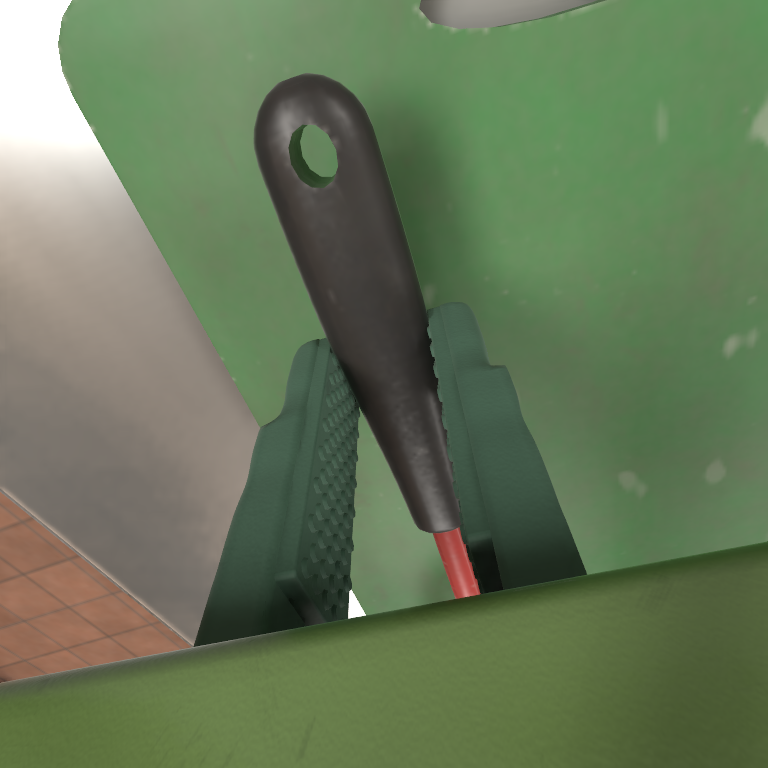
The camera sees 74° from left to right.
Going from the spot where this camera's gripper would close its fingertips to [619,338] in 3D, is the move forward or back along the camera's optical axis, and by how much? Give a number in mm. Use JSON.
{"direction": "forward", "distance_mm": 22}

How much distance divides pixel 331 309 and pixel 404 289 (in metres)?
0.017

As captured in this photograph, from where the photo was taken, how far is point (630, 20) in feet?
0.393

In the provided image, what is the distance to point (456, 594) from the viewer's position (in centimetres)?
17.2

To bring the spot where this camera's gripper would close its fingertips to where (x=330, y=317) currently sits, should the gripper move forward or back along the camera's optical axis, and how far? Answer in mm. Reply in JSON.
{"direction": "back", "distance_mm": 30}

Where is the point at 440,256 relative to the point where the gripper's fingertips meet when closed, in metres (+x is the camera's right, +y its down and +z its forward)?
(0.015, -0.023, 0.006)

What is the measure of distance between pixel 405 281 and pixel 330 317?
0.061 feet

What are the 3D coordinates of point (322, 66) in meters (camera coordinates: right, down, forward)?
(-0.015, -0.077, 0.125)

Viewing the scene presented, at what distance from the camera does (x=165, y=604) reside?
26.9 centimetres

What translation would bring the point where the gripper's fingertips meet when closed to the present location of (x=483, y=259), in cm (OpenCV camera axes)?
(2.8, -2.2, 0.7)

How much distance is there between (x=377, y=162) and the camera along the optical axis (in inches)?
3.96

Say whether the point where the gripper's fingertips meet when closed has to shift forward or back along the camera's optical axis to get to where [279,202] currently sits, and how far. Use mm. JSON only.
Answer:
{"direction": "back", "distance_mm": 42}

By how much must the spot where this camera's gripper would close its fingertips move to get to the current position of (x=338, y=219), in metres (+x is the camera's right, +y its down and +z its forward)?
(-0.011, -0.018, -0.043)

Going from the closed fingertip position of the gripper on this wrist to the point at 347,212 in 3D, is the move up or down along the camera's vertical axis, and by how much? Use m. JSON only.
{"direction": "up", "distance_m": 0.019}

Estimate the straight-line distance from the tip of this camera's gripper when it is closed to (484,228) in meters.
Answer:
0.040

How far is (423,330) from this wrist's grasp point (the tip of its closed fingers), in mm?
28

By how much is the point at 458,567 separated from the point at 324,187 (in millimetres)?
122

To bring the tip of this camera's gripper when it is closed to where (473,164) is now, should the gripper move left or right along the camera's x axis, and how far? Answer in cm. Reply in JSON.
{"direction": "right", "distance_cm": 2.2}

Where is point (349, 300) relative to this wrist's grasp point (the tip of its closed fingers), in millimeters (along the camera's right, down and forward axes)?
(-9, -3, -34)

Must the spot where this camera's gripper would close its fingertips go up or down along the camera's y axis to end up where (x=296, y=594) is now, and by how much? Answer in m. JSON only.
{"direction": "down", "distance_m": 0.046}
